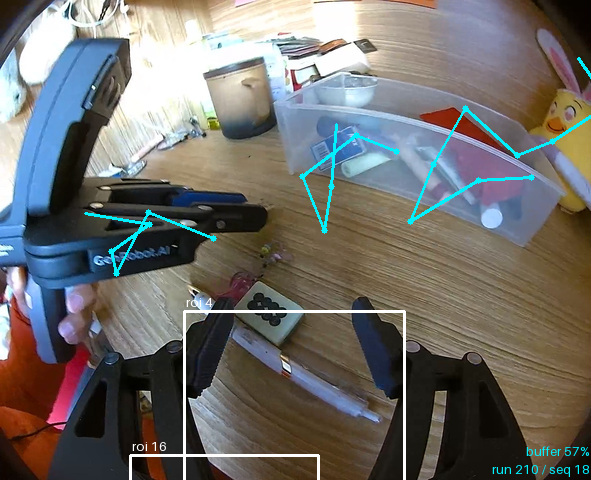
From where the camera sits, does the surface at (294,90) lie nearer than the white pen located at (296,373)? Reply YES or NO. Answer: NO.
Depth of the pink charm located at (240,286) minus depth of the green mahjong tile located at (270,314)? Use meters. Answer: 0.029
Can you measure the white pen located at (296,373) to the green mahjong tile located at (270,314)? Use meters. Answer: 0.035
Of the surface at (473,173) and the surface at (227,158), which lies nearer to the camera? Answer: surface at (473,173)
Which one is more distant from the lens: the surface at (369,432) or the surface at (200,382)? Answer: surface at (369,432)
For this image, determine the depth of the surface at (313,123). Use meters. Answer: 0.168
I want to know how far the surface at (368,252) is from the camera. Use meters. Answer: 0.154
